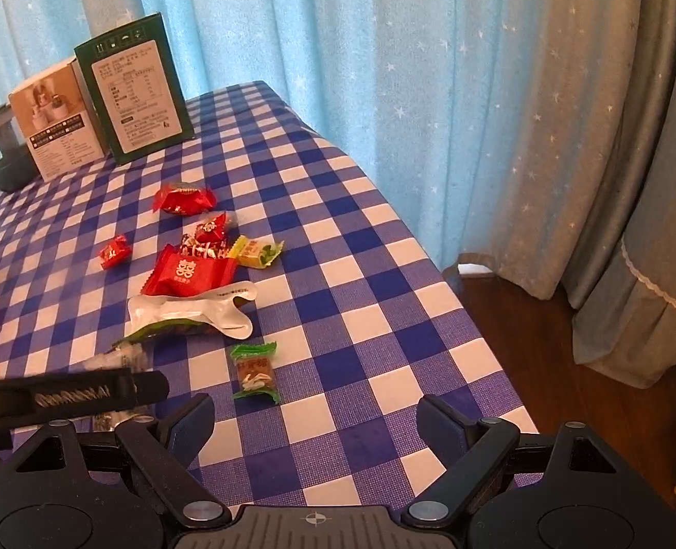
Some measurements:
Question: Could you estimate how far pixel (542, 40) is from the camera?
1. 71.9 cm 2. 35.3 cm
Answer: 1. 71.9 cm

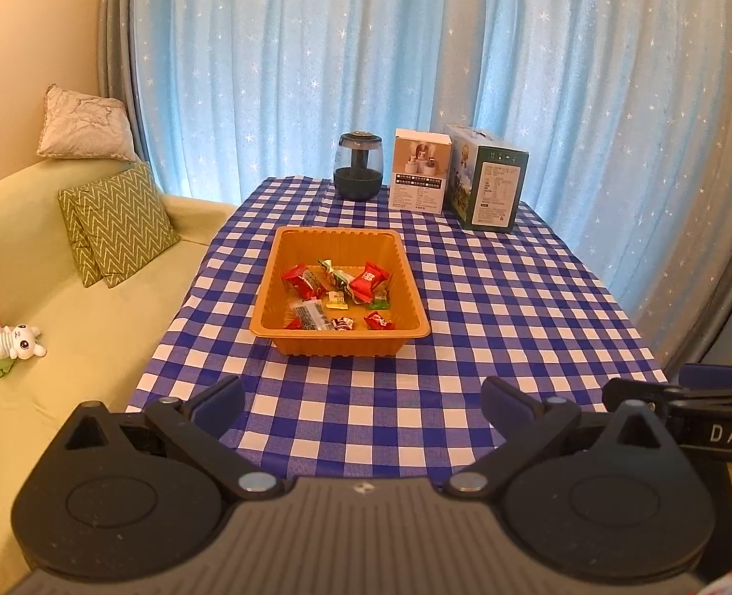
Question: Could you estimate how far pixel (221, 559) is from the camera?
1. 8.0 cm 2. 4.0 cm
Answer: 2. 4.0 cm

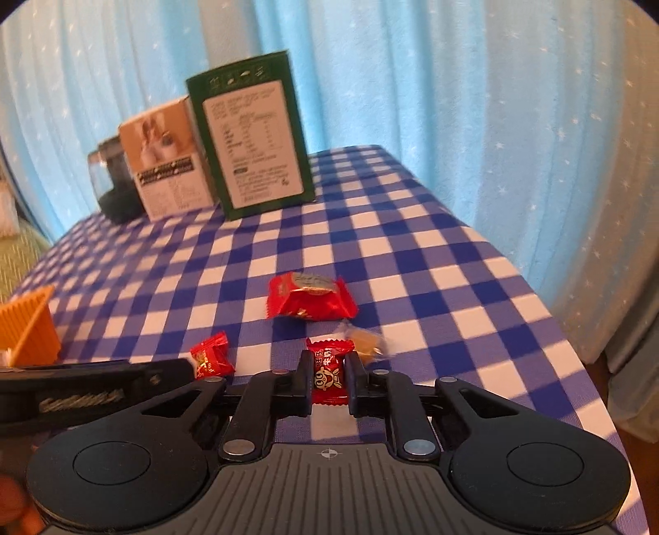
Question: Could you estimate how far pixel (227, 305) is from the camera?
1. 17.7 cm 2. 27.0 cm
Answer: 2. 27.0 cm

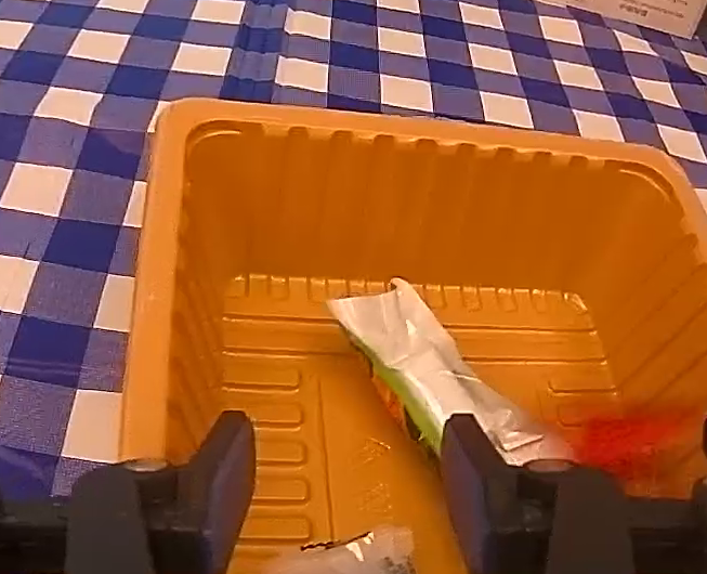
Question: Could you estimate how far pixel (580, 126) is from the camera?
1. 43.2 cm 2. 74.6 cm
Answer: 1. 43.2 cm

